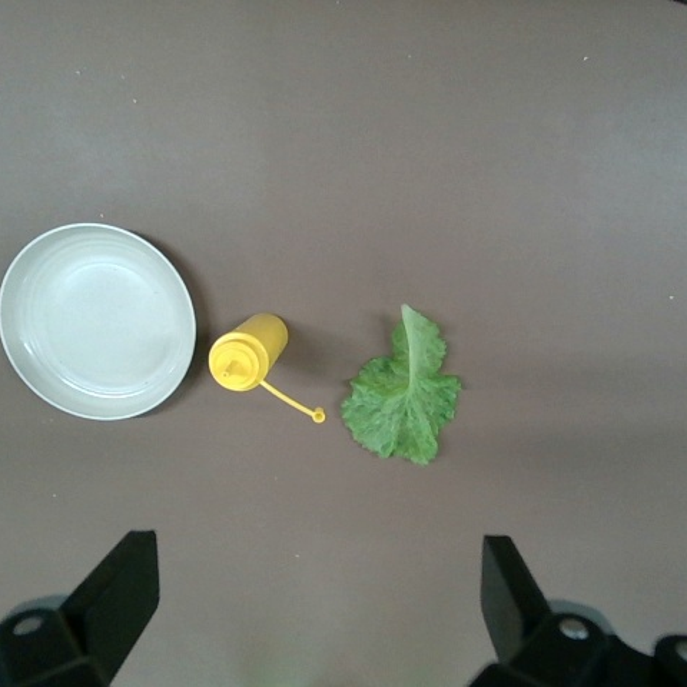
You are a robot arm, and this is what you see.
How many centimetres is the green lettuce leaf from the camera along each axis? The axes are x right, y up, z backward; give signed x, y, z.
3.7, -6.4, -57.0
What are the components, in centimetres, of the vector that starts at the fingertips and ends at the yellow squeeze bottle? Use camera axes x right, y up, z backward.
-7.7, 5.3, -25.9
